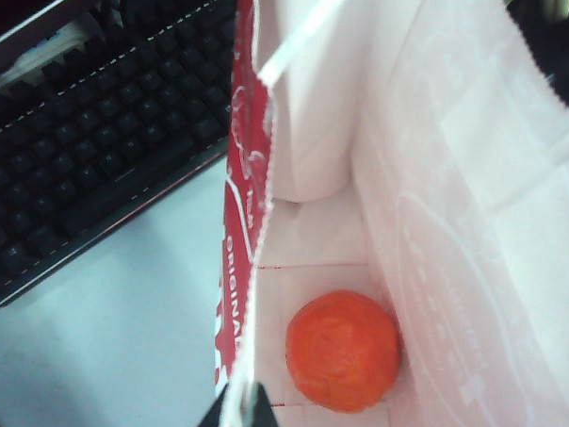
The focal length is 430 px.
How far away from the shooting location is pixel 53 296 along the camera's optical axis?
0.337 m

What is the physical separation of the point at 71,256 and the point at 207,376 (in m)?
0.141

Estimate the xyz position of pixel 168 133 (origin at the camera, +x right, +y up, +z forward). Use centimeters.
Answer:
(-9.4, 6.5, 34.7)

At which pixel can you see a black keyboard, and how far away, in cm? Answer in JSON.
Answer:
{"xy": [90, 133], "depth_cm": 34.3}

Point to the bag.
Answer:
(447, 180)

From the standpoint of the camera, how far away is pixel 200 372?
32.2 cm

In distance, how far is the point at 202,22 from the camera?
1.225 feet

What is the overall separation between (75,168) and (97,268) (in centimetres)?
8.1

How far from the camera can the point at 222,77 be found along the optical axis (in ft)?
1.185

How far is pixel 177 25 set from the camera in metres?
0.371

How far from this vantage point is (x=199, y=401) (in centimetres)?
31.6

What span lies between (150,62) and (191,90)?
0.043 metres

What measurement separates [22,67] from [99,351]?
0.241m

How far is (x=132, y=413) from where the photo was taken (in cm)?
31.2

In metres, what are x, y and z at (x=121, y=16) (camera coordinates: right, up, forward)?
(-0.140, 0.169, 0.371)

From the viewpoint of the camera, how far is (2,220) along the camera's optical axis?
323 millimetres
